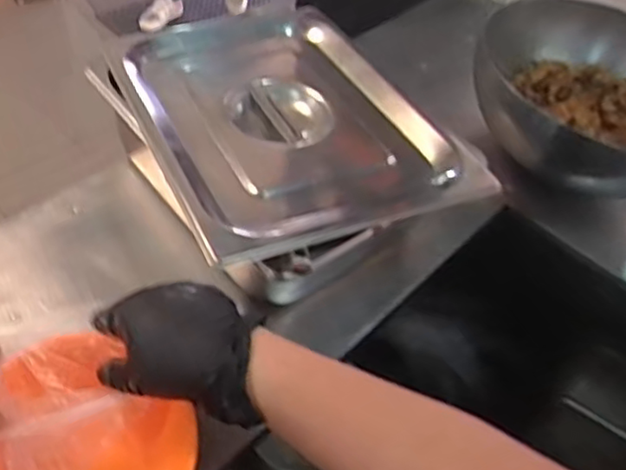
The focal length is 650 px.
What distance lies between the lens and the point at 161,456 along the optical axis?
1.512ft

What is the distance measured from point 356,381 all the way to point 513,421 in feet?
3.137

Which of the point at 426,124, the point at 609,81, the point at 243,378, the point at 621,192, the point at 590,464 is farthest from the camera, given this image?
the point at 590,464

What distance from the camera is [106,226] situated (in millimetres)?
614

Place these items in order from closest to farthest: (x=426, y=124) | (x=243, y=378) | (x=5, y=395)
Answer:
(x=243, y=378)
(x=5, y=395)
(x=426, y=124)

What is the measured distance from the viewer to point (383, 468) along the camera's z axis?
391mm

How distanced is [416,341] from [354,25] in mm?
632

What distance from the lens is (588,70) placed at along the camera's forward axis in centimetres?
84.3

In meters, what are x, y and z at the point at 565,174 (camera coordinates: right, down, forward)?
(0.262, -0.066, 0.735)

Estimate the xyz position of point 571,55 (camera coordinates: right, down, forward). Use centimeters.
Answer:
(31.0, -22.1, 83.5)

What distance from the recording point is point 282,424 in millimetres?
397

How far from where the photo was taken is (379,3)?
1.300m

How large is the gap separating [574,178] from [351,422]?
0.455 metres

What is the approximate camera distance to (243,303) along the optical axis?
0.608 m

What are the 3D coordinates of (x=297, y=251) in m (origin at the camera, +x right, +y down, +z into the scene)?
(-0.013, 0.012, 0.497)

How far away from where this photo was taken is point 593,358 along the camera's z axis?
1174 mm

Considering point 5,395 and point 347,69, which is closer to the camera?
point 5,395

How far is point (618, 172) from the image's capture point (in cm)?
68.8

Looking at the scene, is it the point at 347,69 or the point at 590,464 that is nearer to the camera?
the point at 347,69

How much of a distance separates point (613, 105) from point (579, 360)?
509mm

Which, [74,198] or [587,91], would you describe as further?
[587,91]

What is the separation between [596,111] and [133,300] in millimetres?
622

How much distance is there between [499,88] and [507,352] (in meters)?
0.673
